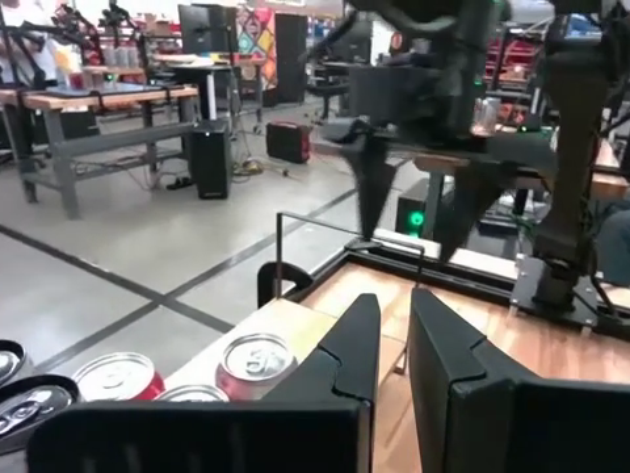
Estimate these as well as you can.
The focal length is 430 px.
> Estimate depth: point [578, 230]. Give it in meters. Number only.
0.57
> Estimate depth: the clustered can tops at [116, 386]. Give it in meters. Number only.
0.29
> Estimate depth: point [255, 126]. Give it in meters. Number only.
5.86
